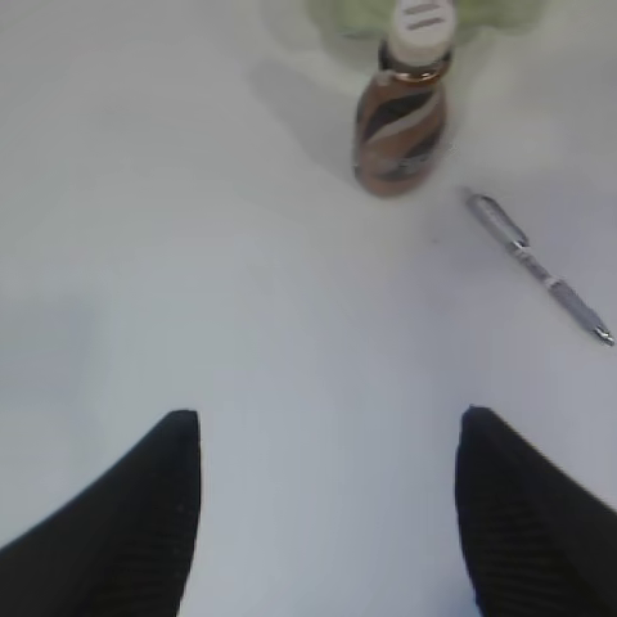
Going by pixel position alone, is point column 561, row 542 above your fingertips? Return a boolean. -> False
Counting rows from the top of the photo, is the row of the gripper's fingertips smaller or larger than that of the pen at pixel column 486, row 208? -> Larger
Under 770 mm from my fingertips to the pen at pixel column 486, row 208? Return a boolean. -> True
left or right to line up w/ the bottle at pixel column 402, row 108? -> right
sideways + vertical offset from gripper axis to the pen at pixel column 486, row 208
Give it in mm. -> right by 115 and down by 35
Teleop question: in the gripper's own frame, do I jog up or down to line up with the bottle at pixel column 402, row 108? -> up
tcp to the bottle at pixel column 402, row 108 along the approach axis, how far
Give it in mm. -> 261
